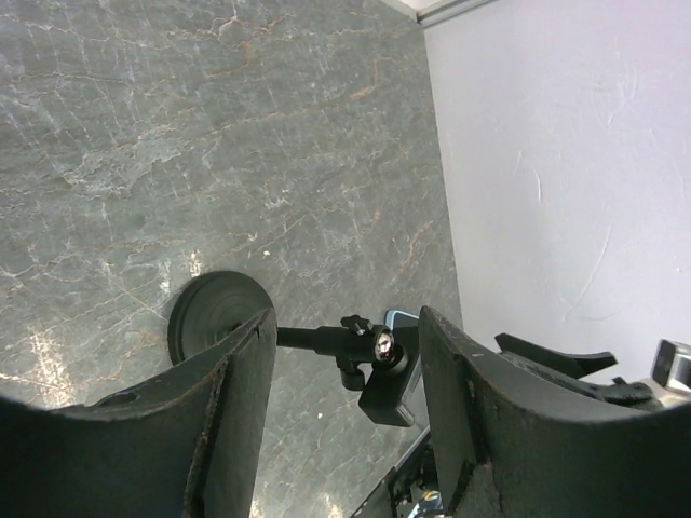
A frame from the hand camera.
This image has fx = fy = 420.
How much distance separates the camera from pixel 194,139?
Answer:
roughly 14.9 in
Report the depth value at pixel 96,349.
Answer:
roughly 11.9 in
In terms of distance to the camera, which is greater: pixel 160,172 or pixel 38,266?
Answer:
pixel 160,172
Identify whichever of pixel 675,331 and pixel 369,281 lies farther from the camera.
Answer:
pixel 675,331
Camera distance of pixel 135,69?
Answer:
roughly 13.3 in
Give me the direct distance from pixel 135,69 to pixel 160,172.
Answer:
roughly 3.2 in
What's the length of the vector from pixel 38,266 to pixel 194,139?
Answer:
roughly 6.5 in
